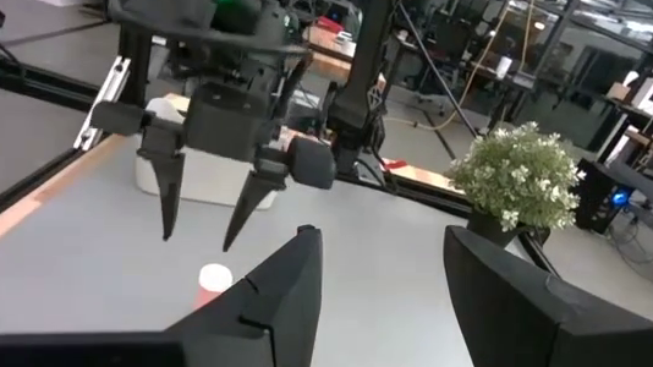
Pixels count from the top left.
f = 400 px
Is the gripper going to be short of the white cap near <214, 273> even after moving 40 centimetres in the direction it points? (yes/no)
No.
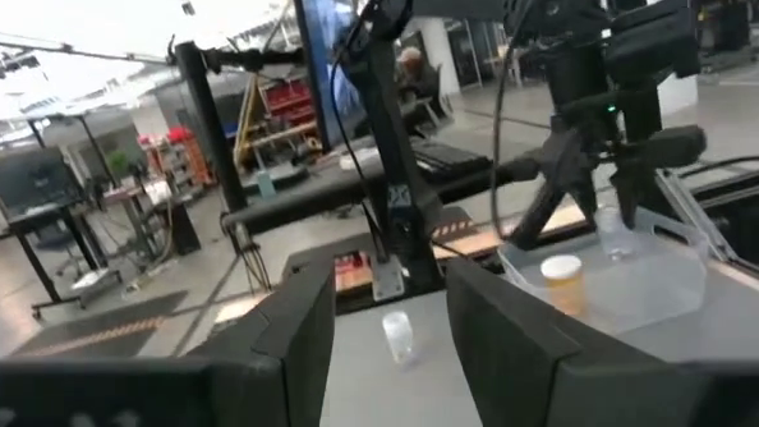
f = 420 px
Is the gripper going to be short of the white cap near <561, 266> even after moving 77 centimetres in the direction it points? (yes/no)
No.
